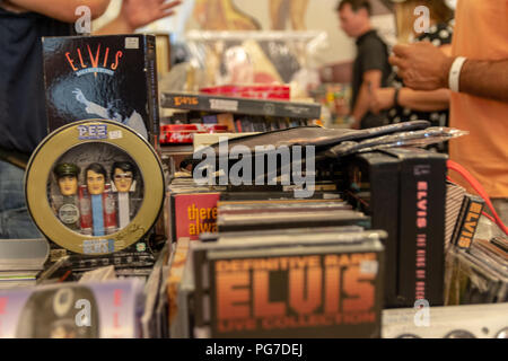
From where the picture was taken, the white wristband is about 53.1 in away.
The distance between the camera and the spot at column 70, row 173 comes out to 40.7 in.
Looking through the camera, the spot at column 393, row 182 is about 35.8 in away.
